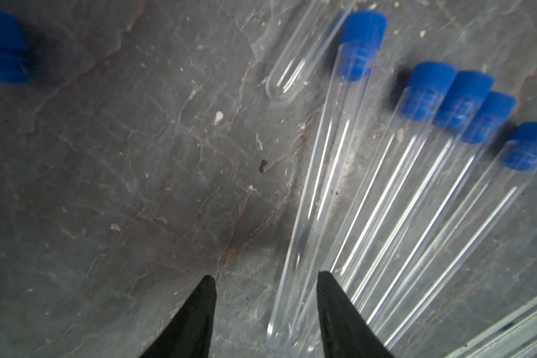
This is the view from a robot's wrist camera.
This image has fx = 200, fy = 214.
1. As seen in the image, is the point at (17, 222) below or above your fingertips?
above
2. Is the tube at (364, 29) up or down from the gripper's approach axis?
up
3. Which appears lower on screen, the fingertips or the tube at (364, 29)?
the fingertips
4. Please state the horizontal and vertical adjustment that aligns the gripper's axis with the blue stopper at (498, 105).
right by 10.1 cm, up by 7.4 cm
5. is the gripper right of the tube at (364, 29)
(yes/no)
no
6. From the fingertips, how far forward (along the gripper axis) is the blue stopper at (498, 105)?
around 2.8 cm
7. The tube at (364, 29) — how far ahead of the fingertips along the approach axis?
around 2.8 cm
